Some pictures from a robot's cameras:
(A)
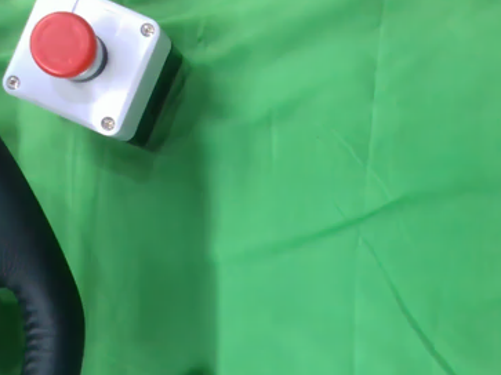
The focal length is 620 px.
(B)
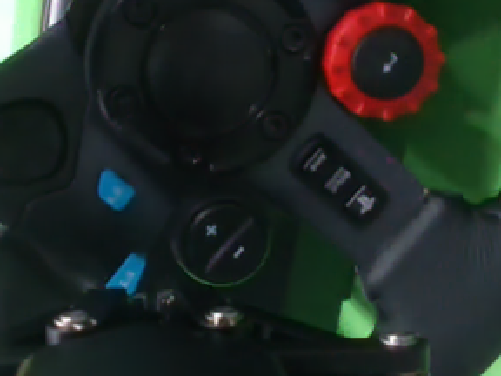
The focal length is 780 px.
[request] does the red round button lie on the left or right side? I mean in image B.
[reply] right
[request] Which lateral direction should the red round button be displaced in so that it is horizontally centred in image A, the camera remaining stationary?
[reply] right
